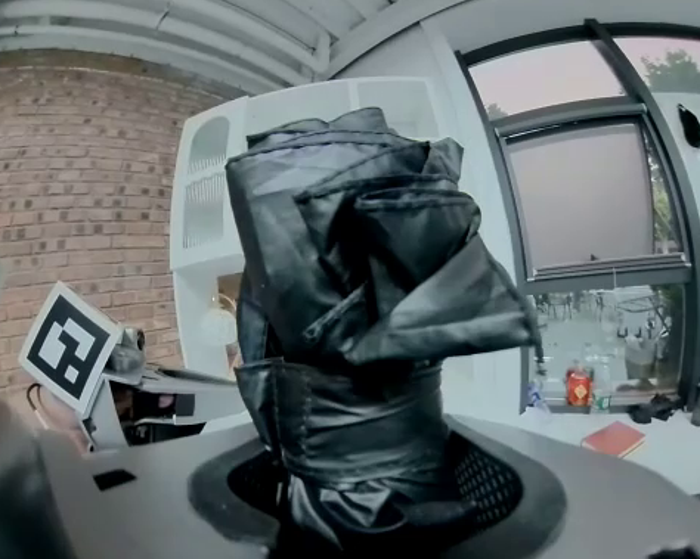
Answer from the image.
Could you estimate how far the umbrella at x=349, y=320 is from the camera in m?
0.07 m
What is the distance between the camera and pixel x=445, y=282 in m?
0.06 m
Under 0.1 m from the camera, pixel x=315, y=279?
yes
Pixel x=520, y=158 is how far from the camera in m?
0.93 m
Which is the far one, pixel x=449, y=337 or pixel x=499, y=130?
pixel x=499, y=130
